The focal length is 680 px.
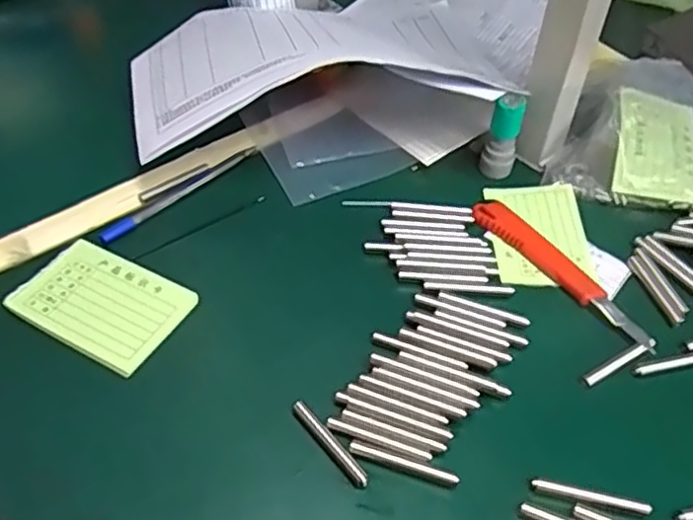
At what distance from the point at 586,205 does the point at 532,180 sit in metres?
0.048

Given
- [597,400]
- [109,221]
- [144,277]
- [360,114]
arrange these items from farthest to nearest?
[360,114] > [109,221] > [144,277] > [597,400]

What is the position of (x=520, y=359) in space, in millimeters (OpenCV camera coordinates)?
(104, 60, 406)

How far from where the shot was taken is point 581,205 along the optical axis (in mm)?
509

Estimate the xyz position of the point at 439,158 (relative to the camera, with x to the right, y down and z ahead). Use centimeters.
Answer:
(7.3, -7.9, 53.3)

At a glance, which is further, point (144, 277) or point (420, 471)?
point (144, 277)

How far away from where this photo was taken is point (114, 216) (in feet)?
1.593

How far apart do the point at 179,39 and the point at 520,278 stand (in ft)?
1.218

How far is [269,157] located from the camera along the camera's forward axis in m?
0.537

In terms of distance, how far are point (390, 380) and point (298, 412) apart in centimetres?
5.6

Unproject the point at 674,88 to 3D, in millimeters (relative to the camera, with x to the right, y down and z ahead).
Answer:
(288, -151, 601)

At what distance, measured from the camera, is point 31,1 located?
2.429ft

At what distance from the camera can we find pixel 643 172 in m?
0.511

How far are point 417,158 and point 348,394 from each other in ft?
0.732

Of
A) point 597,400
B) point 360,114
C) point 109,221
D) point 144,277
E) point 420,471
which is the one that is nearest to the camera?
point 420,471

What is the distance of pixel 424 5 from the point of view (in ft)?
2.170

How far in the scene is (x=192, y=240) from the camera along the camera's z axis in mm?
473

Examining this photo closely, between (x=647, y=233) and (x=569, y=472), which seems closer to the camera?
(x=569, y=472)

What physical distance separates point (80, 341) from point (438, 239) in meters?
0.241

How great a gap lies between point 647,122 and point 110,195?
408mm

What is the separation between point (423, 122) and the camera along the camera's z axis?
1.803 feet

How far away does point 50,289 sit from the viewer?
42.6 centimetres

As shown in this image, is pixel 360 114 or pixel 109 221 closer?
pixel 109 221
